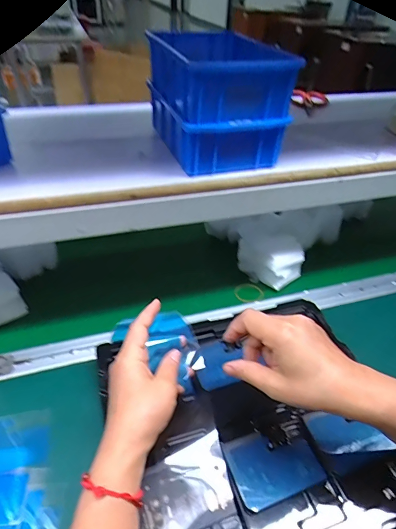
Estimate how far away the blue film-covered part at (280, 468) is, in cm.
38.3
